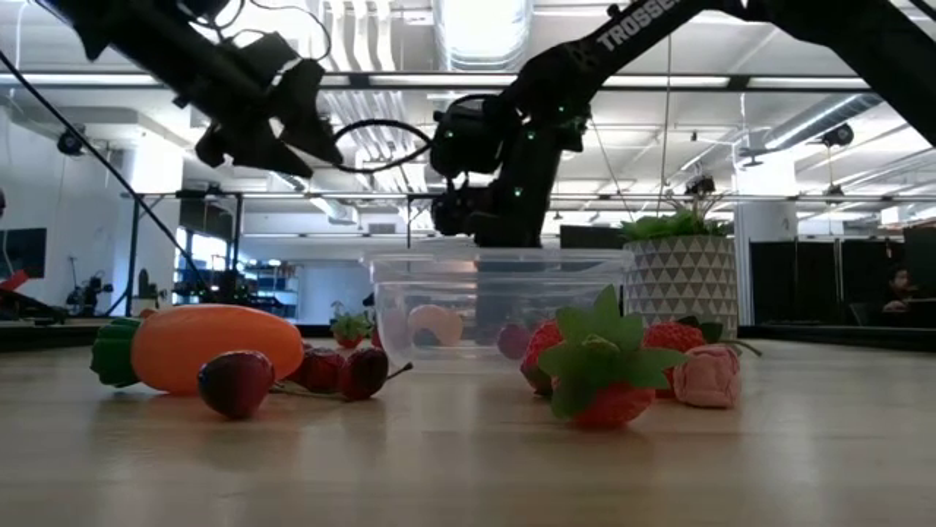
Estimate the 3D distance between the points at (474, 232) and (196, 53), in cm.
27.8
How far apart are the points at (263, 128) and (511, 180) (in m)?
0.268
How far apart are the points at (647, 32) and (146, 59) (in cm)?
44.5
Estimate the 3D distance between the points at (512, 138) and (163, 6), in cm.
32.0
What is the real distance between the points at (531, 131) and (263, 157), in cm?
27.9
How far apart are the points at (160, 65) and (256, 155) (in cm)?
11.9
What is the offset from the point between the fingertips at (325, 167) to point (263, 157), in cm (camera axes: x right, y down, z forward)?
-5.9, -0.7, -1.8
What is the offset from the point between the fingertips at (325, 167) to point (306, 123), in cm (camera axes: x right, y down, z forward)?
-0.1, -3.1, -5.8
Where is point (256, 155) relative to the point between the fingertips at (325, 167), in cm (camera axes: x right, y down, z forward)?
-6.4, -0.7, -2.3
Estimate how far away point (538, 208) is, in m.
0.475
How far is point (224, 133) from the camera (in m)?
0.456
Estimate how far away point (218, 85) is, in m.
0.416
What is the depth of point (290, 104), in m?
0.394
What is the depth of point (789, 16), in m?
0.454
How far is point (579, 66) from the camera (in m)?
0.466
